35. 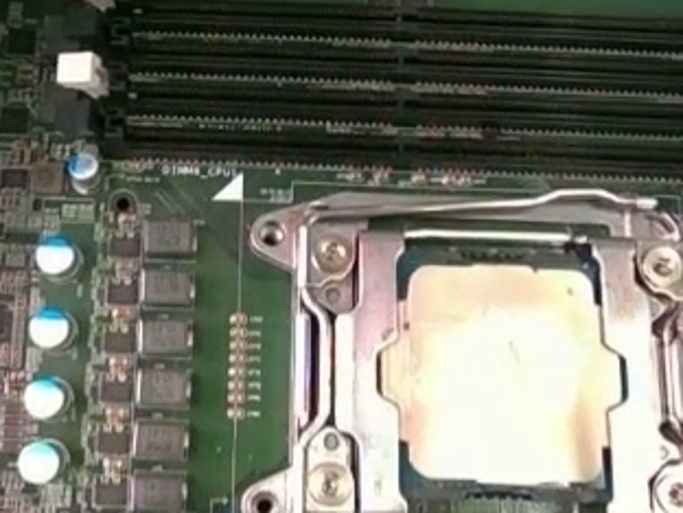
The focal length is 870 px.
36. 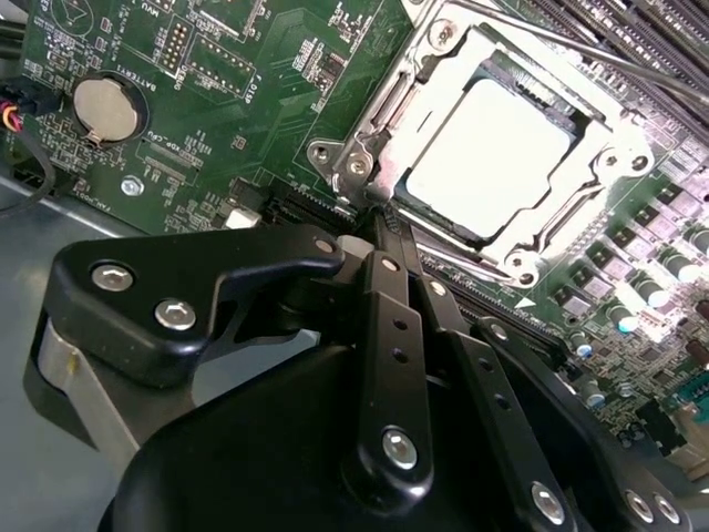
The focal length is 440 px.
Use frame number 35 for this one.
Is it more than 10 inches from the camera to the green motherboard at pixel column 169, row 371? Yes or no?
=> No.
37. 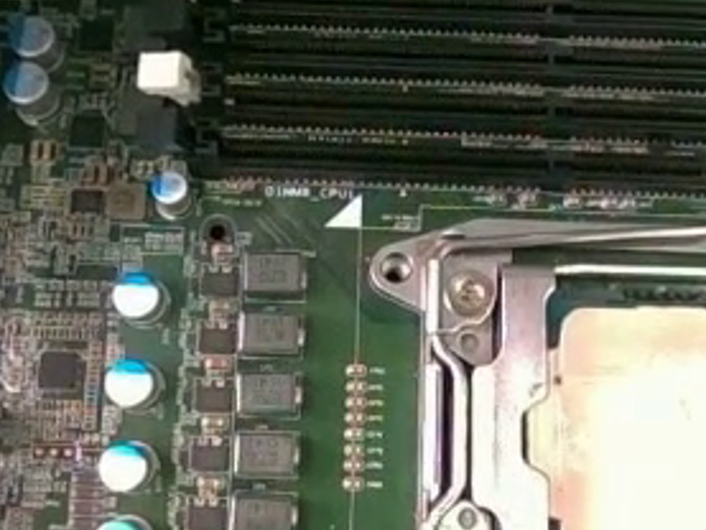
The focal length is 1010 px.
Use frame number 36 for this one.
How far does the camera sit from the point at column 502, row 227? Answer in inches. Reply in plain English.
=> Around 6.2 inches.
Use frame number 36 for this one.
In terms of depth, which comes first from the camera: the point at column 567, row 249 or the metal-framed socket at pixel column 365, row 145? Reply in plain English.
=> I'd say the metal-framed socket at pixel column 365, row 145.
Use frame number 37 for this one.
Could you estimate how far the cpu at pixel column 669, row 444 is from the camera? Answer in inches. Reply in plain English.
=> Depth: 6.7 inches.
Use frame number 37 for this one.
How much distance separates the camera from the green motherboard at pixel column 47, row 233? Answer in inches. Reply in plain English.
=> Looks like 7.2 inches.
